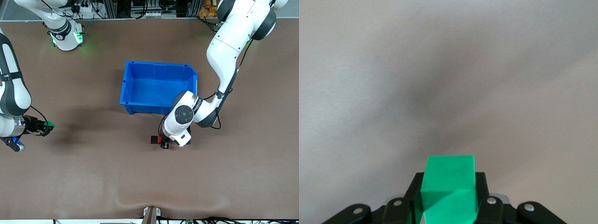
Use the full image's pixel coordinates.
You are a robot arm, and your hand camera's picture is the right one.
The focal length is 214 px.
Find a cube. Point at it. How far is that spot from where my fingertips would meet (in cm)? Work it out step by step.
Where the fingertips would meet: at (450, 183), depth ≈ 16.4 cm
Cube: at (450, 190), depth ≈ 13.1 cm
Ahead = object depth - fingertip depth = 13.1 - 16.4 = -3.3 cm
Right of the fingertips ≈ 0.2 cm
Down from the fingertips ≈ -0.8 cm
Straight-line distance = sqrt(ahead^2 + right^2 + down^2) = sqrt((-3.3)^2 + 0.2^2 + (-0.8)^2) = 3.4 cm
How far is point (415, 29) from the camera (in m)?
0.23
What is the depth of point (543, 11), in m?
0.23
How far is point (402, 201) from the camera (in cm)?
11.7
